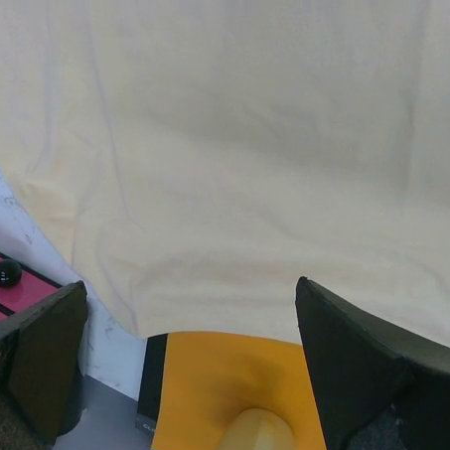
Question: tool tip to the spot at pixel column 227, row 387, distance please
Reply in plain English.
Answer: The gap is 26.8 cm.

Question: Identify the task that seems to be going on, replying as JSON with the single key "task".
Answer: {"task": "handling or spreading a cloth with a gripper"}

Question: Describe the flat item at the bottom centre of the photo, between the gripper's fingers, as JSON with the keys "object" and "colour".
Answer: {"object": "flat panel or sheet with a pale rounded shape on it", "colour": "orange-yellow"}

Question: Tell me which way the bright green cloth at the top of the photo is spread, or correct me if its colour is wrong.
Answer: The cloth is cream, not bright green.

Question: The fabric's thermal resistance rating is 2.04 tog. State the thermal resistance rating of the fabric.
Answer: 2.04 tog

